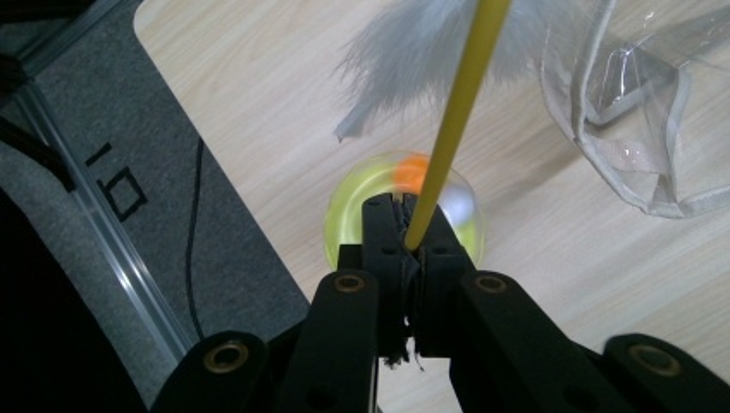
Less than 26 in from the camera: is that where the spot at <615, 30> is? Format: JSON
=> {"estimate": true}
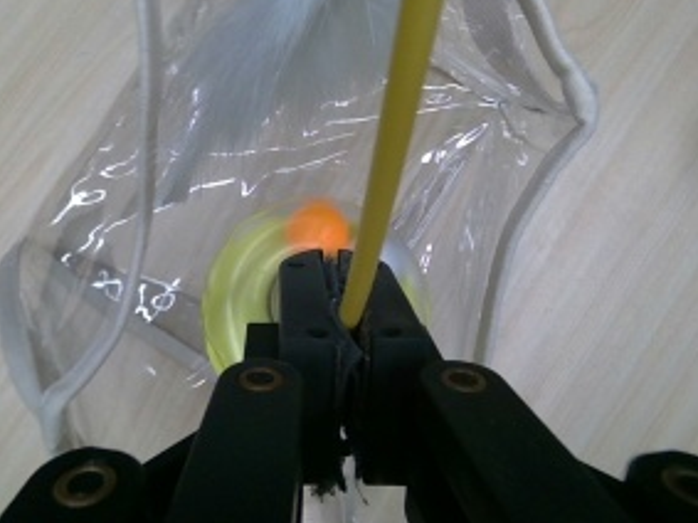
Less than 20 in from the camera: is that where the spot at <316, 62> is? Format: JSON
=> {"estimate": true}
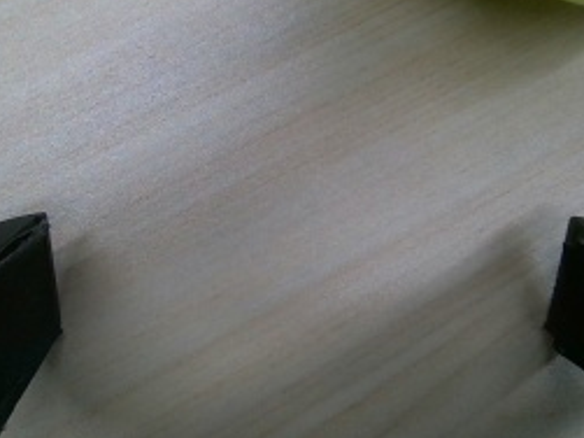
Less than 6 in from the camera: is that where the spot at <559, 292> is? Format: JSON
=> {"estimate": true}
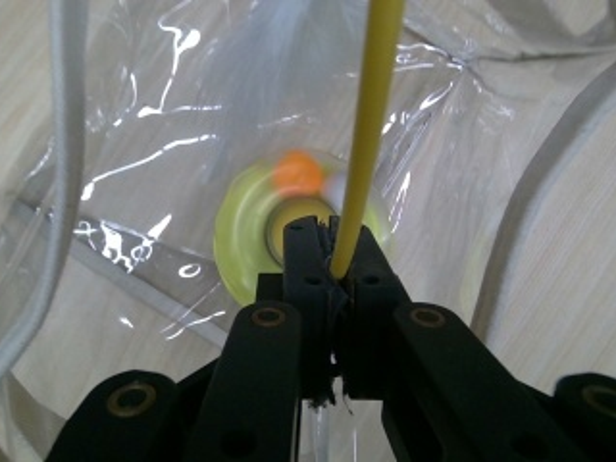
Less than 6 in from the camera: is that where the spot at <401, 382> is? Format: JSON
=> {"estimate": true}
